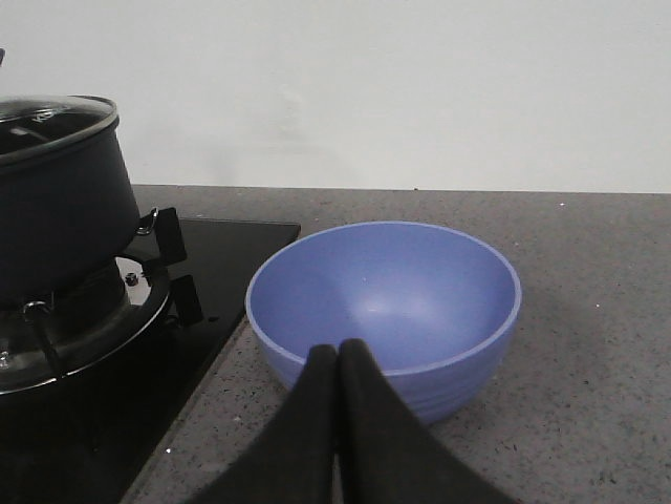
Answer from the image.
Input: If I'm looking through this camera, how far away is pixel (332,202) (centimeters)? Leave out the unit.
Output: 56.2
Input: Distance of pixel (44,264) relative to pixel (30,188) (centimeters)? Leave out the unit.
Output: 4.7
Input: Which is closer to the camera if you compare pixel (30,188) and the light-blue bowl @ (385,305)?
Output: pixel (30,188)
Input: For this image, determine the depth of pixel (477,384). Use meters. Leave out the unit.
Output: 0.246
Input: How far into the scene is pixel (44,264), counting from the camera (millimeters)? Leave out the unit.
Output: 305
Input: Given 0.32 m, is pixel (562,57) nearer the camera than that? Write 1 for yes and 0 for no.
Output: 0
